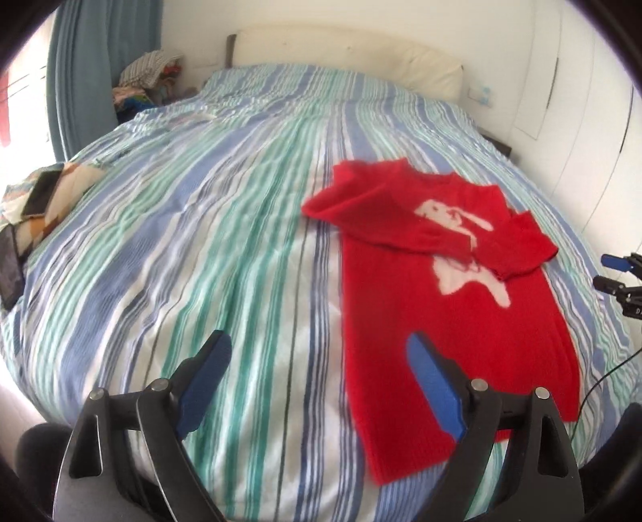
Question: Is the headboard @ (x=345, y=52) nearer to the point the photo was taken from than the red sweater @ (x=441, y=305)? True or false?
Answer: False.

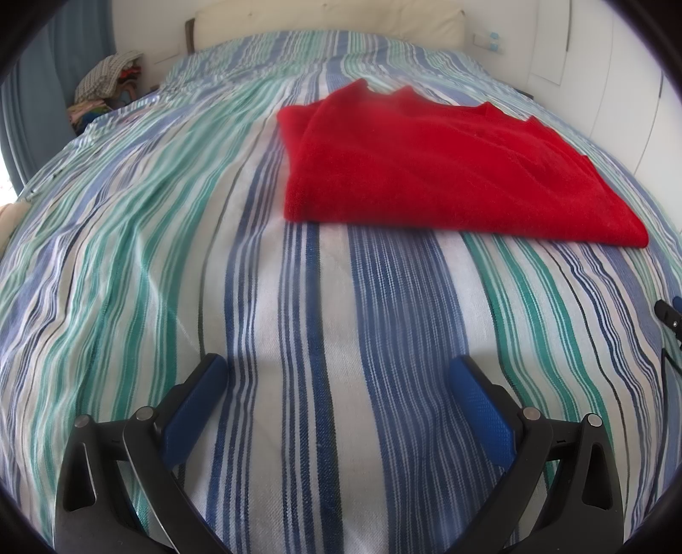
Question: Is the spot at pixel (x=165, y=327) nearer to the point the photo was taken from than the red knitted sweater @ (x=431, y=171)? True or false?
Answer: True.

